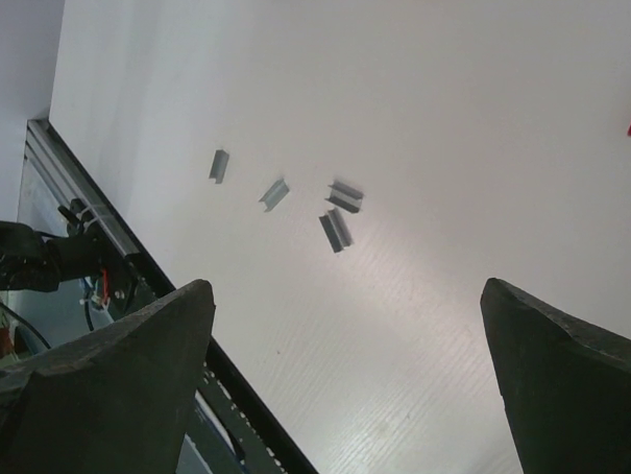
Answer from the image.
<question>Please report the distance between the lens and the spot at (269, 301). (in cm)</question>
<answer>~46.4 cm</answer>
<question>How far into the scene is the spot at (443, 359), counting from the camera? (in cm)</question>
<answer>~33.8 cm</answer>
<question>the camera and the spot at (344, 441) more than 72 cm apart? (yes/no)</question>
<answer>no</answer>
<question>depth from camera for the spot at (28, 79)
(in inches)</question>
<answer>~30.5 in</answer>
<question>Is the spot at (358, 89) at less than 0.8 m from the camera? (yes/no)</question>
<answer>yes</answer>
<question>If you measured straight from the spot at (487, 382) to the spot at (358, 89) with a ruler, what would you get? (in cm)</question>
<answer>~24.5 cm</answer>
